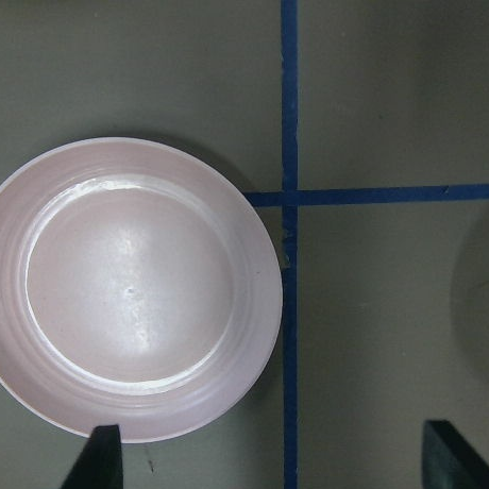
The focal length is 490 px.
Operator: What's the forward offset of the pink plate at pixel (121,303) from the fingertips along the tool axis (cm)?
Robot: 17.8 cm in the pointing direction.
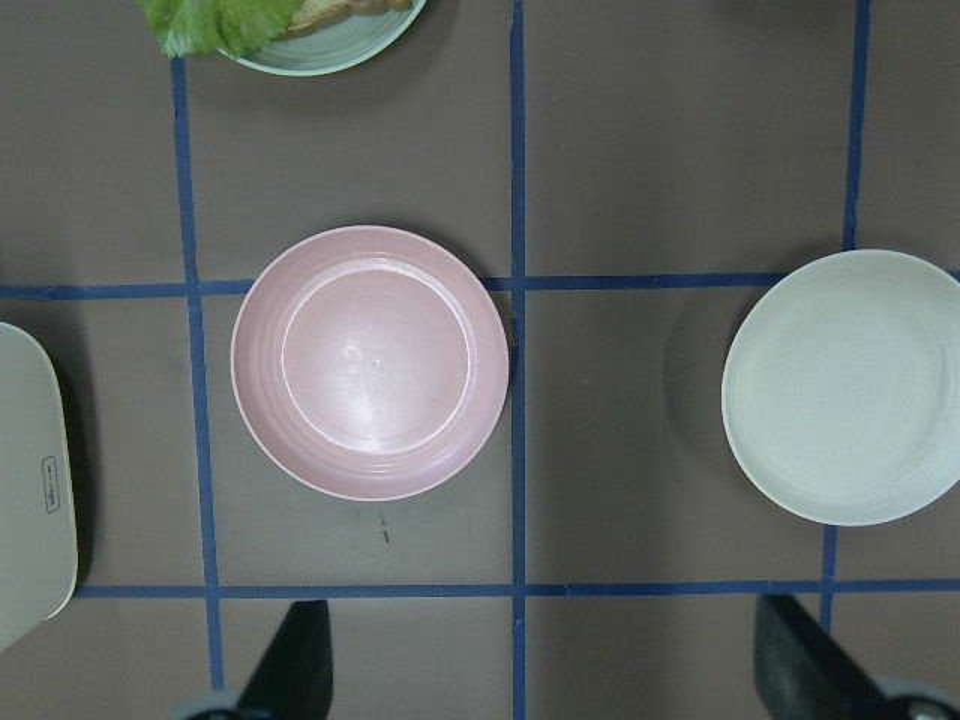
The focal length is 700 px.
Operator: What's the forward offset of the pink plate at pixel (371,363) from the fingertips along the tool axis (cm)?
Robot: 37.0 cm in the pointing direction.
